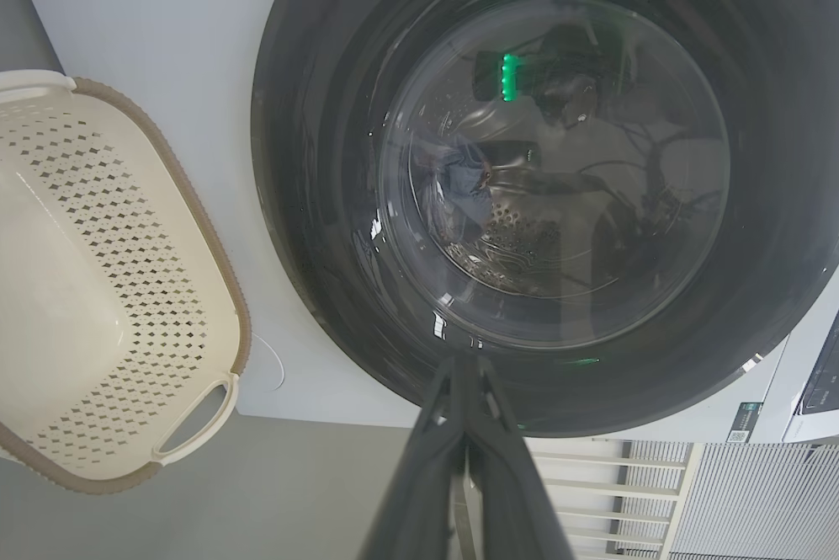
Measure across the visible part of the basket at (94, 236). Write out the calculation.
Real size ≈ 30.1 cm
Endpoints: (94, 82), (94, 493)
Size in pixels = 493 - 82 = 411 px
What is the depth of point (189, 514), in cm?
48.8
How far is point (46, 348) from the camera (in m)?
0.370
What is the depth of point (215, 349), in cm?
43.3
